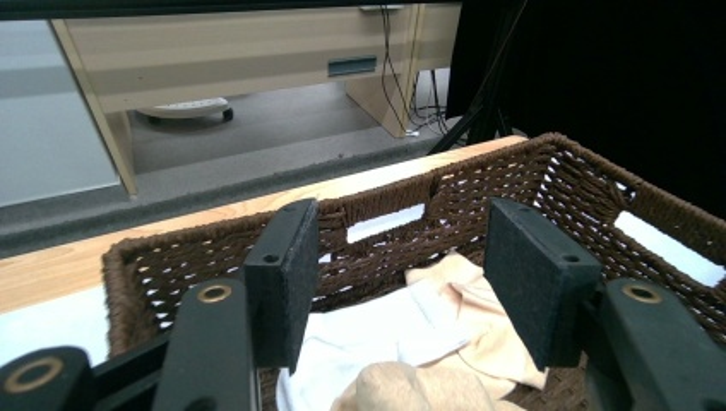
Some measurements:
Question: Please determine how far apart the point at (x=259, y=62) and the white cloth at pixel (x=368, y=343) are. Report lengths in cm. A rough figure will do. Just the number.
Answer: 131

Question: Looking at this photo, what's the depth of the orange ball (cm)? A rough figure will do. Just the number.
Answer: orange ball not found

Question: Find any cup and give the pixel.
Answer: not found

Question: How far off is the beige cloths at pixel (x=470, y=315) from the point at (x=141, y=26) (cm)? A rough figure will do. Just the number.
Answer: 131

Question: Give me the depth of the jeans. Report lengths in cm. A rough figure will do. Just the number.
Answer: can't see any jeans

